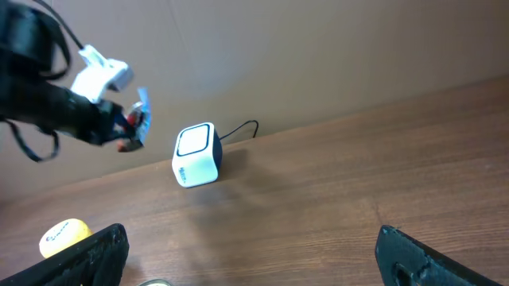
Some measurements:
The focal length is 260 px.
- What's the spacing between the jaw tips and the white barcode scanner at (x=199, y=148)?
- Roughly 0.44 m.
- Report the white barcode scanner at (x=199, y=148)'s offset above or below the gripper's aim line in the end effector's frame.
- Down 0.15 m.
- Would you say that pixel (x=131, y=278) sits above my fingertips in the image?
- No.
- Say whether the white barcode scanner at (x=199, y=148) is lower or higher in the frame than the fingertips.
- Higher.
